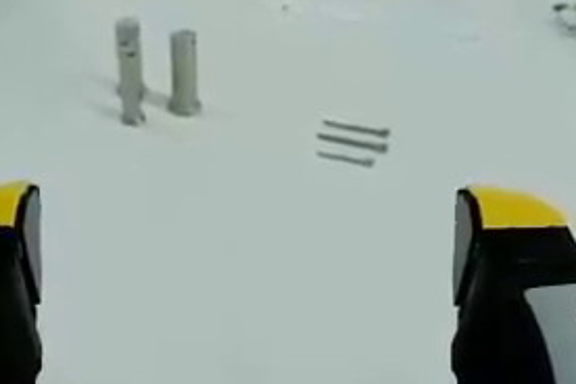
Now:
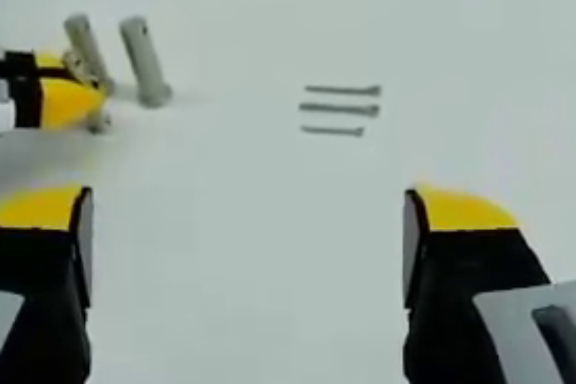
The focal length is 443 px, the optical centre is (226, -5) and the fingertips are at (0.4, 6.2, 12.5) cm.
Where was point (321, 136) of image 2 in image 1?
[334, 163]
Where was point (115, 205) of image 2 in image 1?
[138, 193]
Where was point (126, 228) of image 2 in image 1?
[147, 215]
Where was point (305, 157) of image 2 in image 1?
[319, 179]
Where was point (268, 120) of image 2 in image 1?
[286, 142]
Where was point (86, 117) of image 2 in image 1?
[122, 113]
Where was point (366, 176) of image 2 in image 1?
[375, 202]
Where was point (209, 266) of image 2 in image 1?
[227, 255]
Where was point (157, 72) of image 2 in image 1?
[193, 83]
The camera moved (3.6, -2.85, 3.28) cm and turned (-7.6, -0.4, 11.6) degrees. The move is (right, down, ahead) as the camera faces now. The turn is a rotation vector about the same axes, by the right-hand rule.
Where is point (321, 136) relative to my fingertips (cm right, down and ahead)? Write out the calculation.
Same point in image 1: (334, 163)
Lens distortion: large, but it mostly cancels out here
With the camera's turn undone = (334, 163) rotated by (7.6, 0.4, -11.6) degrees = (358, 75)
Disparity in y = 75 - 136 = -61 px
Pixels from centre = 75 - (-5) = 80 px
Depth = (focal length * move down - pixels from centre * move ahead) / disparity = (443 * (-2.85) - 80 * 3.28) / (-61) = (-1262.55 - 262.4) / (-61) = -1524.95 / (-61) = 25.0 cm
Right of the camera ~ 5.6 cm
Down from the camera ~ 8.4 cm
Offset = (right, down, depth) - fingertips = (5.6, 8.4, 25.0) - (0.4, 6.2, 12.5) = (5.2, 2.2, 12.5) cm
Between the fingers? no
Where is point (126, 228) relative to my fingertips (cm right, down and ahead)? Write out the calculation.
Same point in image 1: (147, 215)
Lens distortion: too large to triangulate
Depth by eye ~ 21.7 cm
Right of the camera ~ -5.6 cm
Down from the camera ~ 12.9 cm
Offset = (right, down, depth) - fingertips = (-5.6, 12.9, 21.7) - (0.4, 6.2, 12.5) = (-6.0, 6.7, 9.2) cm
Between the fingers? no
